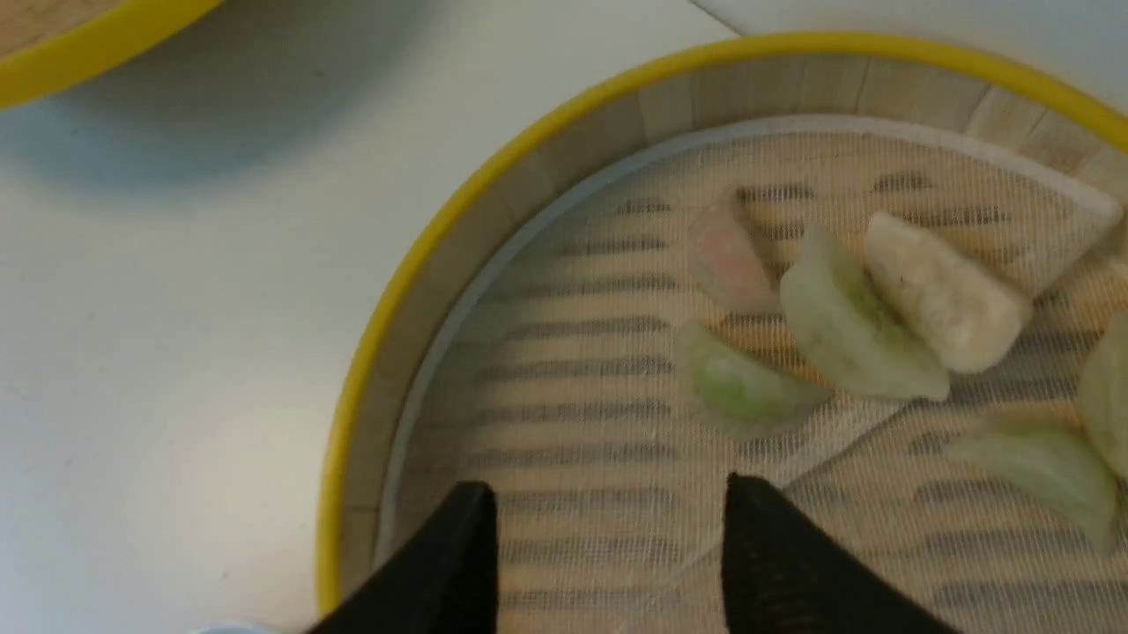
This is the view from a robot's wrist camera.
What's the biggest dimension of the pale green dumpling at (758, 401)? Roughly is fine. Around 4 centimeters long.
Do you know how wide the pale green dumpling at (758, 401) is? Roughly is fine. Close to 2 centimeters.
